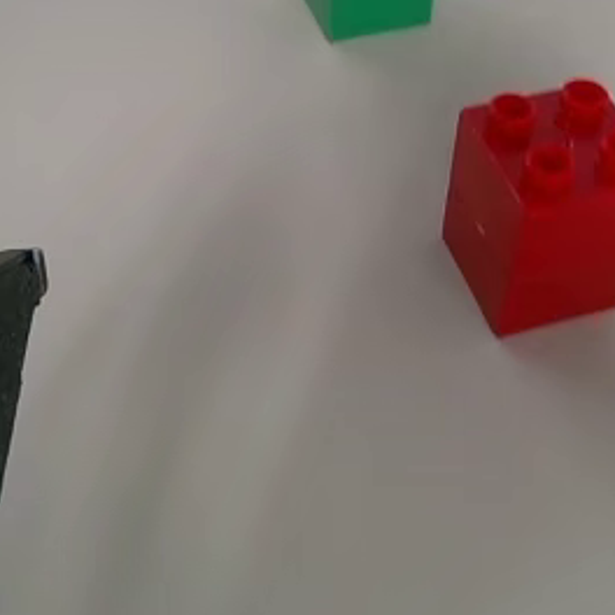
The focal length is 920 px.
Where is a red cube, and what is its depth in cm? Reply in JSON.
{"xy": [557, 192], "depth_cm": 16.8}
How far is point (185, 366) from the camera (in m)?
0.184
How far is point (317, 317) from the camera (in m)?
0.193
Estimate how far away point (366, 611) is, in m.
0.150
